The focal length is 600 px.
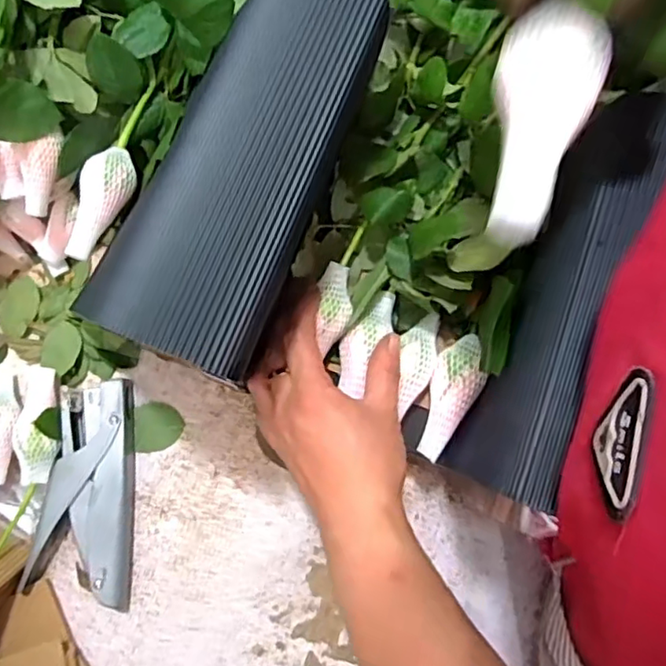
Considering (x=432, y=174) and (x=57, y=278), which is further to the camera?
(x=57, y=278)

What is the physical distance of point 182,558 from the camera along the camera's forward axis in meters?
0.45

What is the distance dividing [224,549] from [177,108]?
1.067ft

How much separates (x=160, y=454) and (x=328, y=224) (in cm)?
21.7

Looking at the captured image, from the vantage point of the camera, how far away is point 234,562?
0.45 m

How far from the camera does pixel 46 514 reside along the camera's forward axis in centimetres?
43.1

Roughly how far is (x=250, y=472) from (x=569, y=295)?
27.1 centimetres

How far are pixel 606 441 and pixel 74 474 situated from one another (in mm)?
363

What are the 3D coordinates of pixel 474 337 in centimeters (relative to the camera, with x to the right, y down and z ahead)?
(8.8, 0.1, 37.9)

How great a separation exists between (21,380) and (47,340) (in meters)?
0.04

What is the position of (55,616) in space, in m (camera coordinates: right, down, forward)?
(-0.198, 0.200, 0.439)

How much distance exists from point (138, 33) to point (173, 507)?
1.131ft

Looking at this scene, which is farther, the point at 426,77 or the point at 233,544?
the point at 233,544

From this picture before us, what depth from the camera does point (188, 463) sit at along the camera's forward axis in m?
0.46

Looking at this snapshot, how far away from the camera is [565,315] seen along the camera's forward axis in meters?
0.29

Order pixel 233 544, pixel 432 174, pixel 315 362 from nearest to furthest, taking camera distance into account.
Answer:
pixel 315 362, pixel 432 174, pixel 233 544

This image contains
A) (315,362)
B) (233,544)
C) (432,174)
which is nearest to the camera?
(315,362)

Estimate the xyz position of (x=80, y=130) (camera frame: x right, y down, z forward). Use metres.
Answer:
(-0.182, -0.146, 0.410)

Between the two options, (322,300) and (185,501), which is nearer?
(322,300)

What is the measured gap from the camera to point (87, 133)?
413 mm

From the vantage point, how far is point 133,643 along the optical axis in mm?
446

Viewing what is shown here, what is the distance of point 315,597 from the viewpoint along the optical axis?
445 mm

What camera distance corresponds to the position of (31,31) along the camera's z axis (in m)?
0.39
